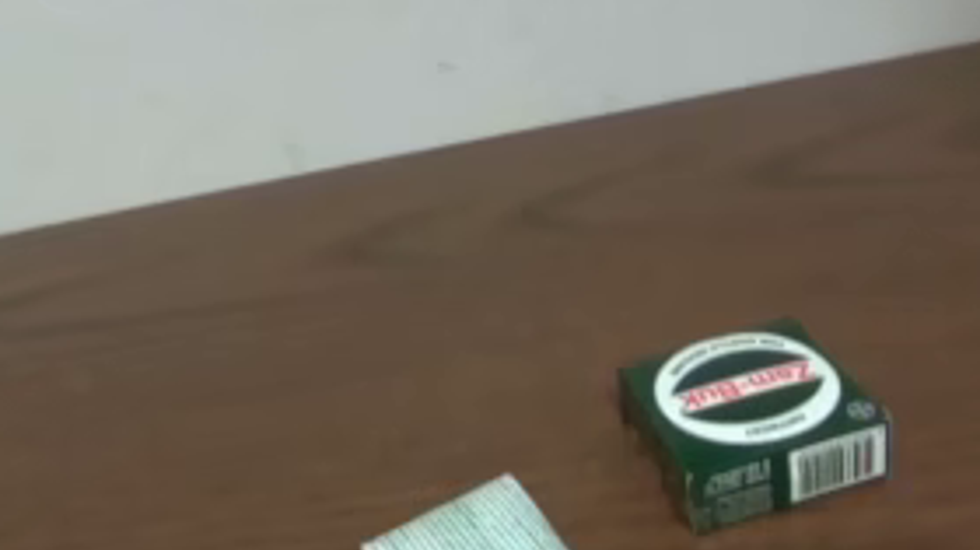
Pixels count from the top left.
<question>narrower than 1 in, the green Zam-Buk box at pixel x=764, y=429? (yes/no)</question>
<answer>no</answer>
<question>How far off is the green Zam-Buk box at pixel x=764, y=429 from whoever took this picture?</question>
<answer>Roughly 335 mm from the viewpoint.</answer>
